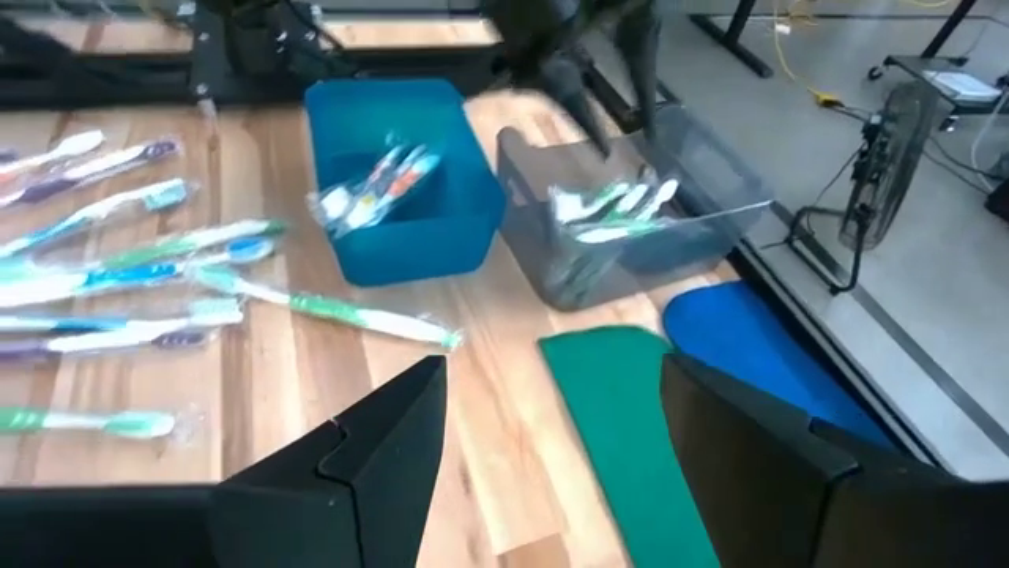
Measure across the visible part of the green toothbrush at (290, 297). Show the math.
Actual size ≈ 19.7 cm
Edge pixels: (192, 272), (459, 341)
Size in pixels = √((459 - 192)² + (341 - 272)²) = 276 px
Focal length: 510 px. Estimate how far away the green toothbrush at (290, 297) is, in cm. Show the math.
Distance from the camera = focal length · actual size / size in pixels = 510 · 19.7 / 276 = 36.4 cm
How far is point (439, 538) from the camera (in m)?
0.271
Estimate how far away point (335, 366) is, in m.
0.329
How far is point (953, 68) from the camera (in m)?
2.852
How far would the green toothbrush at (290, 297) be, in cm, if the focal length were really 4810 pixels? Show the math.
Distance from the camera = focal length · actual size / size in pixels = 4810 · 19.7 / 276 = 343.3 cm
